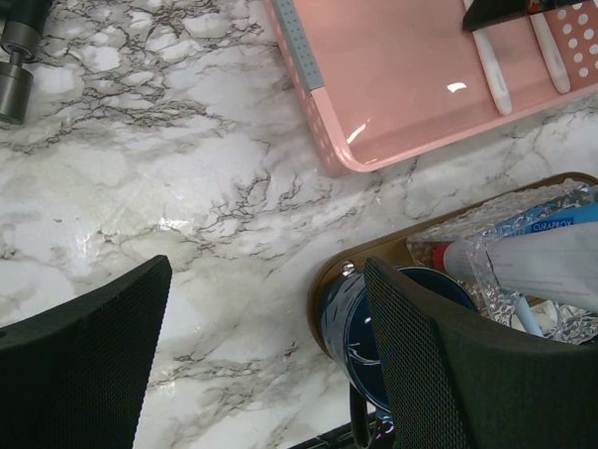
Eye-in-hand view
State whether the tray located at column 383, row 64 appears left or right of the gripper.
right
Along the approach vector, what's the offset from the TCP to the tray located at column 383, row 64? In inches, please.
I'd say 10.1 inches.
